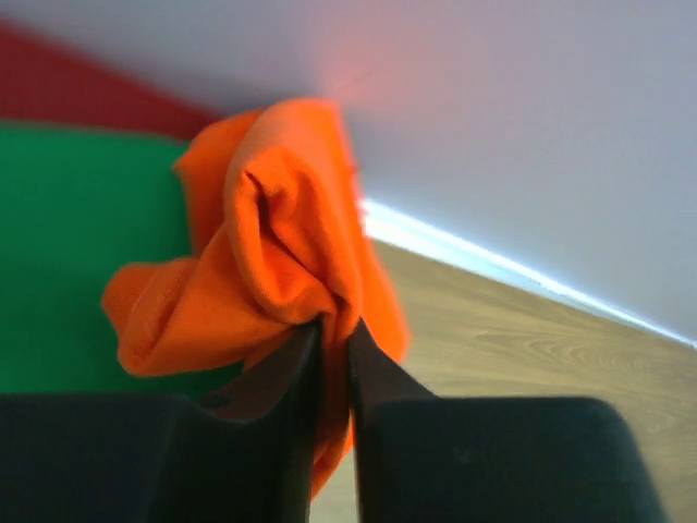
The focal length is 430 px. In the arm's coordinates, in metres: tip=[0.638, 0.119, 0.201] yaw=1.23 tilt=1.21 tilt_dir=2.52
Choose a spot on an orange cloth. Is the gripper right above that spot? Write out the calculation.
Orange cloth: pixel (284, 258)
Spot straight below the gripper: (230, 340)
Error right in the image ≈ -0.027 m (measured parallel to the ground, though from here the point appears right of the landing spot)
Error up in the image ≈ 0.015 m
Image right, in the arm's axes = (cos(yaw), sin(yaw)) = (cos(1.23), sin(1.23)) = (0.334, 0.942)
Image up, in the arm's axes = (-sin(yaw), cos(yaw)) = (-0.942, 0.334)
Move = error right × image right + error up × image up = -0.027 × (0.334, 0.942) + 0.015 × (-0.942, 0.334) = (-0.023, -0.020) m
New position = tip + move = (0.638, 0.119) + (-0.023, -0.020) = (0.615, 0.099) m
Length of the move = √((-0.023)² + (-0.020)²) = 0.030 m
Lined up (within 0.02 m)? 0.030 ≥ 0.02, so no
